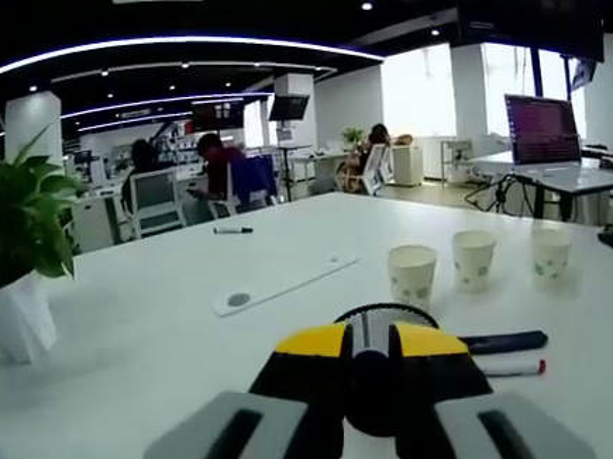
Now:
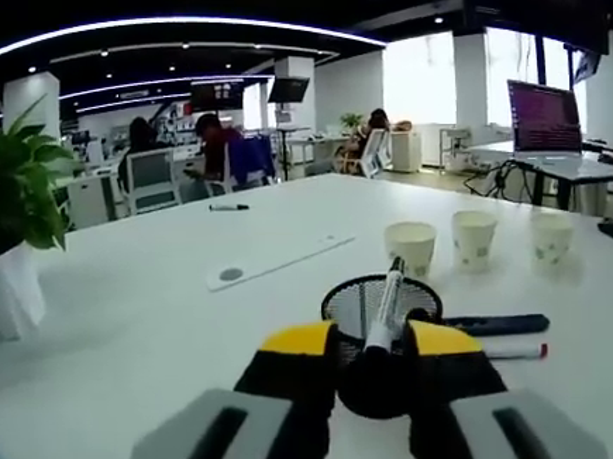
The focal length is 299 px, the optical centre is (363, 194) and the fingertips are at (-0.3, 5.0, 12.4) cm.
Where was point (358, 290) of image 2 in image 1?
[361, 319]
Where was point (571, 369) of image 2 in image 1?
[569, 383]
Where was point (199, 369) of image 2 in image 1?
[208, 388]
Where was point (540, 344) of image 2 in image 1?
[538, 360]
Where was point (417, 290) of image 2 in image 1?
[417, 317]
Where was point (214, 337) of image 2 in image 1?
[224, 361]
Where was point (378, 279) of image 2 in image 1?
[380, 307]
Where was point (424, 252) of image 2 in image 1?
[426, 275]
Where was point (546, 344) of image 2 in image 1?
[543, 360]
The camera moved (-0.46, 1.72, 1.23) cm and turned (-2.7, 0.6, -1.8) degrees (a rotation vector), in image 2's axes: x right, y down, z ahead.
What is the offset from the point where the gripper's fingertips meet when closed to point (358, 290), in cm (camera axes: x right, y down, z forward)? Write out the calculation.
Same point in image 1: (361, 319)
Lens distortion: too large to triangulate
Depth ≈ 24.5 cm
Right of the camera ≈ -0.4 cm
Down from the camera ≈ 8.2 cm
Offset = (right, down, depth) − fingertips = (-0.4, 8.2, 24.5) − (-0.3, 5.0, 12.4) = (-0.1, 3.2, 12.1) cm
Would the fingertips close on that exact spot? no
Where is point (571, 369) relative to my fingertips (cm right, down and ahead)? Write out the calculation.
Same point in image 1: (569, 383)
Lens distortion: significant, but it mostly cancels in the depth
With the camera's turn undone = (569, 383) rotated by (2.7, -0.6, 1.8) degrees = (553, 369)
Parallax in x = 553 − 571 = -18 px
Pixels from centre = 553 − 363 = 190 px
Depth = (focal length × move right − pixels from centre × move ahead) ÷ parallax = (299 × (-0.46) − 190 × 1.23) ÷ (-18) = (-137.54 − 233.7) ÷ (-18) = -371.24 ÷ (-18) = 20.6 cm
Right of the camera ≈ 20.9 cm
Down from the camera ≈ 17.7 cm
Offset = (right, down, depth) − fingertips = (20.9, 17.7, 20.6) − (-0.3, 5.0, 12.4) = (21.2, 12.7, 8.2) cm
Would the fingertips close on that exact spot? no
